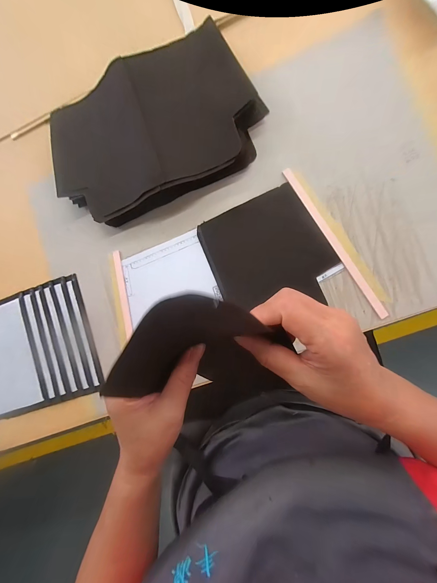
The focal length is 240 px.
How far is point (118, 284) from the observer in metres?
0.34

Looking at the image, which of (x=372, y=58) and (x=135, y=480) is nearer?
(x=135, y=480)

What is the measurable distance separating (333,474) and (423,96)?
432 millimetres

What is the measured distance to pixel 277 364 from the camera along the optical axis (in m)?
0.19

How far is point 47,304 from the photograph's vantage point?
356 mm

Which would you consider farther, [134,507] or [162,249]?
[162,249]

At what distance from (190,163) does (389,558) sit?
389 millimetres

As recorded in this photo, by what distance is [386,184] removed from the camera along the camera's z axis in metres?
0.29

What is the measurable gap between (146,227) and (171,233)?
0.04 meters

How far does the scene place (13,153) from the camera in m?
0.37

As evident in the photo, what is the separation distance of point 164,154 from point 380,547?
0.40 meters

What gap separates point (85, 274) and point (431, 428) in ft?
1.38

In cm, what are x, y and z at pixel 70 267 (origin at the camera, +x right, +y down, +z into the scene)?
(-21.8, -3.6, 35.6)

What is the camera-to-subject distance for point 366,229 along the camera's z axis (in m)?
0.30

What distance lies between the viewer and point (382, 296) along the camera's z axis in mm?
290

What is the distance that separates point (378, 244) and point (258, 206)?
155mm

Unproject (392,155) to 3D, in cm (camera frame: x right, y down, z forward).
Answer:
(21.3, -16.7, 29.4)

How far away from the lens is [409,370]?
145.1 cm

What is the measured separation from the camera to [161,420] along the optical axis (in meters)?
0.19

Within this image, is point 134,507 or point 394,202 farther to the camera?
point 394,202

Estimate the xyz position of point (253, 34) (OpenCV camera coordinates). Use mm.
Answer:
(45, -326, 306)
